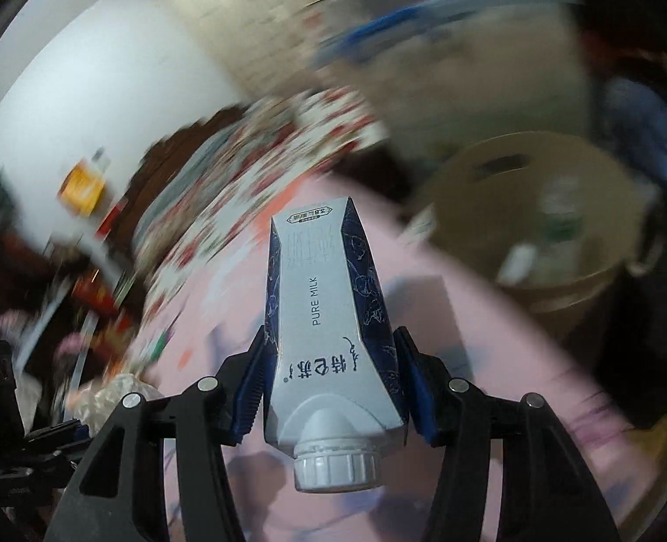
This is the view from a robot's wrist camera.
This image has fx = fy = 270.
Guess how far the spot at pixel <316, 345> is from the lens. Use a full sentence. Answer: The distance between the lens and the spot at pixel <316, 345> is 9.4cm.
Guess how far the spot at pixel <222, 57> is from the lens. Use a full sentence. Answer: The distance between the lens and the spot at pixel <222, 57> is 161.3cm.
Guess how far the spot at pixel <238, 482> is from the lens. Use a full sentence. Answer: The distance between the lens and the spot at pixel <238, 482> is 14.3cm.
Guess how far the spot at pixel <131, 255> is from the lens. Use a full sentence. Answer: The distance between the lens and the spot at pixel <131, 255> is 186.6cm.
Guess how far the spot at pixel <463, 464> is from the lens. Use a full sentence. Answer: The distance between the lens and the spot at pixel <463, 464> is 4.7cm.
